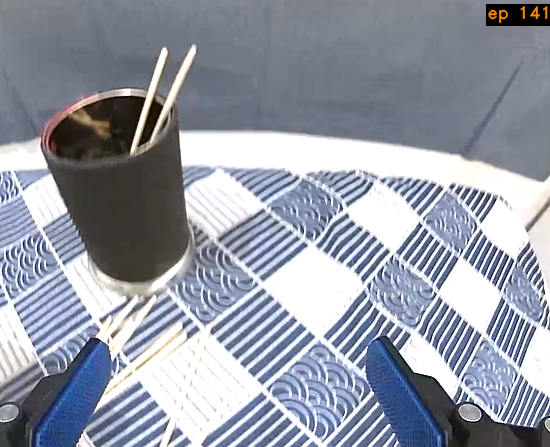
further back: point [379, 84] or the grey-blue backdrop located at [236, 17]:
point [379, 84]
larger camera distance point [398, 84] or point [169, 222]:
point [398, 84]
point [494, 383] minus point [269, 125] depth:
-0.169 metres
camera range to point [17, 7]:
0.265 metres
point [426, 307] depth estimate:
0.343 metres
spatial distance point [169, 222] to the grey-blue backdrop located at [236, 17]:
0.244 metres
